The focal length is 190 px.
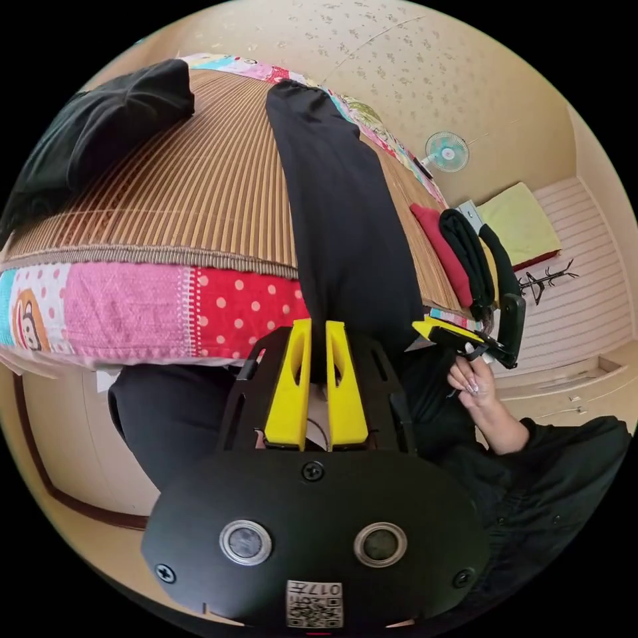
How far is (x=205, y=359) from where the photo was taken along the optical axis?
174 mm

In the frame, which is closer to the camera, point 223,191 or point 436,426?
point 223,191

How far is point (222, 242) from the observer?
0.508ft

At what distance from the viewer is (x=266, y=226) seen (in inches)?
7.32

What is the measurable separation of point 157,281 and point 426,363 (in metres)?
0.67

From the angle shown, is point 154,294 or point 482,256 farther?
point 482,256

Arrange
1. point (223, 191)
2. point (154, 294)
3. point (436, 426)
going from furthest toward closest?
point (436, 426) > point (223, 191) > point (154, 294)

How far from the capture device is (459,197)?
1660mm

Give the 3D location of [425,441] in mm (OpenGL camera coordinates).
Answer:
(285, -316, -413)

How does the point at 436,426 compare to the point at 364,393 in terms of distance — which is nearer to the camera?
the point at 364,393

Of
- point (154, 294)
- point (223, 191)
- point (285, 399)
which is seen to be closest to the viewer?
point (285, 399)

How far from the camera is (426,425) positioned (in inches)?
17.91

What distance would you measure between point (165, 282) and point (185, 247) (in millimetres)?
36

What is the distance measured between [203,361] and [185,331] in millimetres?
47

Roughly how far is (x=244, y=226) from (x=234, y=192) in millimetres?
56

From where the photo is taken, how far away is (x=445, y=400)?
0.47 meters

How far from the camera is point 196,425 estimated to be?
0.15 m

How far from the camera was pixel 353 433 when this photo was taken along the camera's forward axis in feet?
0.20

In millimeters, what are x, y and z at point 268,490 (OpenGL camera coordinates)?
(-15, -47, -40)

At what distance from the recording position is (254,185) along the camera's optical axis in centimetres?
19.1

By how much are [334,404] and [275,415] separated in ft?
0.08

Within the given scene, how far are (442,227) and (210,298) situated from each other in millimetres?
731

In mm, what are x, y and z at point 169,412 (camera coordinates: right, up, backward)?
(-152, -86, -139)
